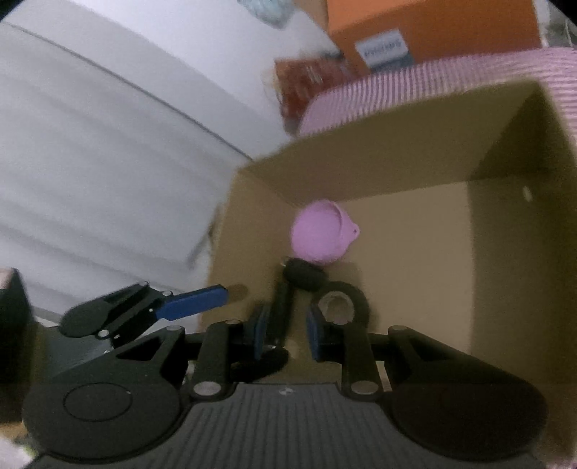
- Euclidean distance the point at 401,429 to the point at 380,75 (inches): 17.2
- Euclidean distance the point at 337,60 to the point at 456,291 (inches): 44.4
- Euclidean distance the point at 489,219 to the point at 375,186 (inches): 4.8
- viewer distance to the point at 375,186 (inches): 10.5
- sensor-to-point at 380,75 distance (inches): 13.3
- farther from viewpoint the point at 401,429 vs the point at 456,291: point at 456,291
- depth at the point at 489,219 (inches): 7.6
